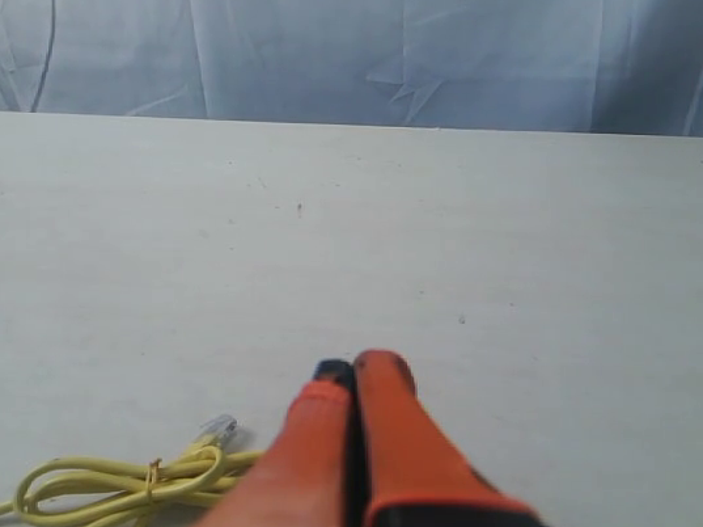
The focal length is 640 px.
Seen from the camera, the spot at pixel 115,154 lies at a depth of 59.3 cm.
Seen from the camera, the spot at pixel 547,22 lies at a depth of 71.4 cm.
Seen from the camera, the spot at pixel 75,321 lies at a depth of 39.8 cm.
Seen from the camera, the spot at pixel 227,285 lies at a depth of 44.1 cm.
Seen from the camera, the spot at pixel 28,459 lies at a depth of 31.9 cm.
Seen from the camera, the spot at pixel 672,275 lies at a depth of 47.6 cm.
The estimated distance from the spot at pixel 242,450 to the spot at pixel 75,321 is 14.4 cm.
